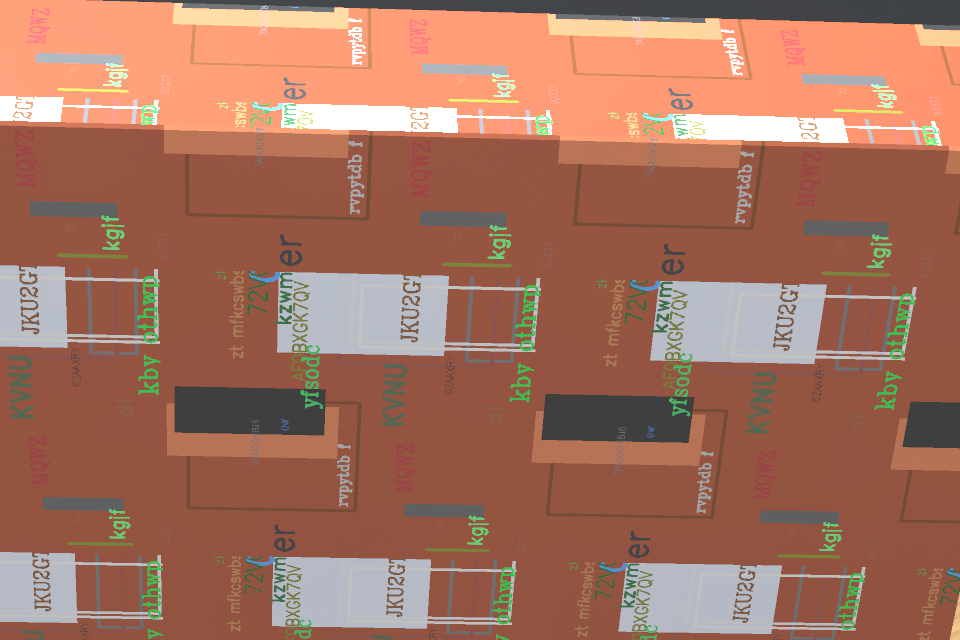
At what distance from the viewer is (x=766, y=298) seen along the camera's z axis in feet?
2.283

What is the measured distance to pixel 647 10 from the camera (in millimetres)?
2837

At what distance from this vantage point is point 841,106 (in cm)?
68.2

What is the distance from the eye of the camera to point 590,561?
2.442ft

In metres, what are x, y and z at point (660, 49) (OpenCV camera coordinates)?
(0.042, -0.063, 0.697)

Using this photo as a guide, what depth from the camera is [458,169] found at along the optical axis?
67.0 cm

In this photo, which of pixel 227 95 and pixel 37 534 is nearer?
pixel 227 95

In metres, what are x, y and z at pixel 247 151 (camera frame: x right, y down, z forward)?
(-0.052, -0.038, 0.665)

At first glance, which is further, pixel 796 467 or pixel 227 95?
pixel 796 467

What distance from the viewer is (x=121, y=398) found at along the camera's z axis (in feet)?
2.319

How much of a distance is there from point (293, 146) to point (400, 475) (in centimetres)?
10.0

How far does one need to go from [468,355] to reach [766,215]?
79mm

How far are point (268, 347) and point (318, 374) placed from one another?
0.56 inches

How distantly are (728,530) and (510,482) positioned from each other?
5.7cm

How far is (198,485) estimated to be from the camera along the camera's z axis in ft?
2.376

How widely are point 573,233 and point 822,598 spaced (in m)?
0.133

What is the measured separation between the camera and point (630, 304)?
695mm

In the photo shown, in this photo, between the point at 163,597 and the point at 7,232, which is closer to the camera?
the point at 7,232

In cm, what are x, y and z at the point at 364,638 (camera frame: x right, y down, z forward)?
(-2.9, 8.1, 75.7)

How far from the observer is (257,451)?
718 mm

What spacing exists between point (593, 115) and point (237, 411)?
11.4 centimetres
